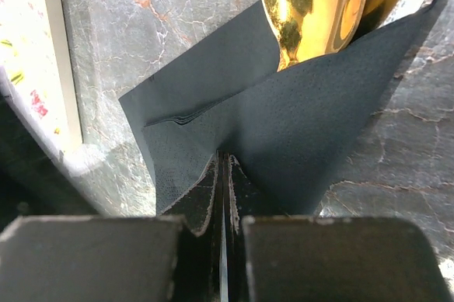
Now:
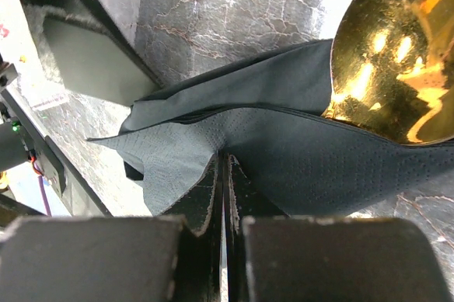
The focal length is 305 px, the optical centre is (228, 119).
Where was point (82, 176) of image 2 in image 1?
hidden
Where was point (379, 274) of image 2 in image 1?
on the gripper
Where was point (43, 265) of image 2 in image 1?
on the gripper
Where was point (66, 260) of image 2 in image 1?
on the gripper
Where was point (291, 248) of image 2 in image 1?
on the gripper
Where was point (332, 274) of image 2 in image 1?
on the gripper
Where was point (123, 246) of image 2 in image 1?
on the gripper
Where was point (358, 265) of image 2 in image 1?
on the gripper
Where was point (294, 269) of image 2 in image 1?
on the gripper
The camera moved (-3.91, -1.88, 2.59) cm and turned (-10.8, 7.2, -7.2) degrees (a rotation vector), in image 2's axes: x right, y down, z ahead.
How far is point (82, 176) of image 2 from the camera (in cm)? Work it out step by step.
Match in image 1: hidden, so can't triangulate
Depth by eye ≈ 35.5 cm
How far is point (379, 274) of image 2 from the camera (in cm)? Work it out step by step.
Match in image 1: it moves with the camera, so can't triangulate
Depth by eye ≈ 3.0 cm
